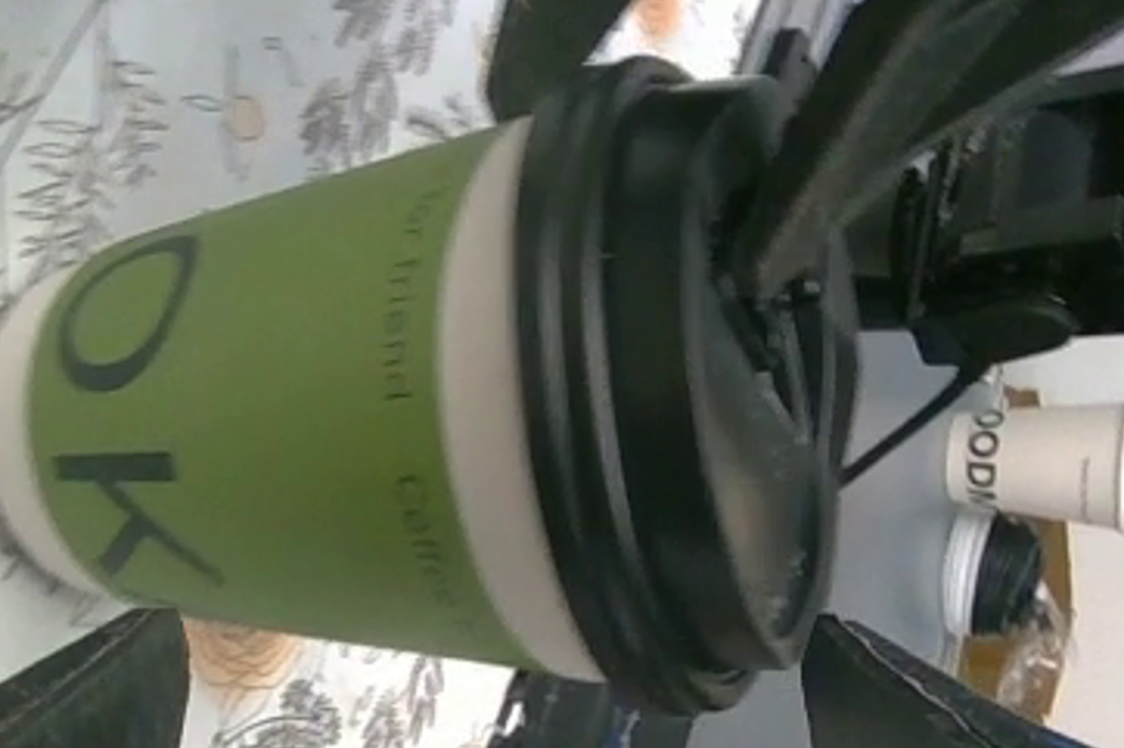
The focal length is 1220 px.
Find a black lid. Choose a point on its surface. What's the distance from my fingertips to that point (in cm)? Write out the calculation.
Where the fingertips would meet: pixel (495, 642), depth: about 14.9 cm
Black lid: pixel (687, 414), depth: about 13.2 cm
Ahead = object depth - fingertip depth = 13.2 - 14.9 = -1.7 cm
Right of the fingertips: about 2.1 cm
Down from the fingertips: about -2.7 cm
Total distance = sqrt(ahead^2 + right^2 + down^2) = sqrt((-1.7)^2 + 2.1^2 + (-2.7)^2) = 3.8 cm
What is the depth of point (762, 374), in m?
0.161
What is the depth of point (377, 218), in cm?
15.4
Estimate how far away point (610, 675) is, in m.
0.150
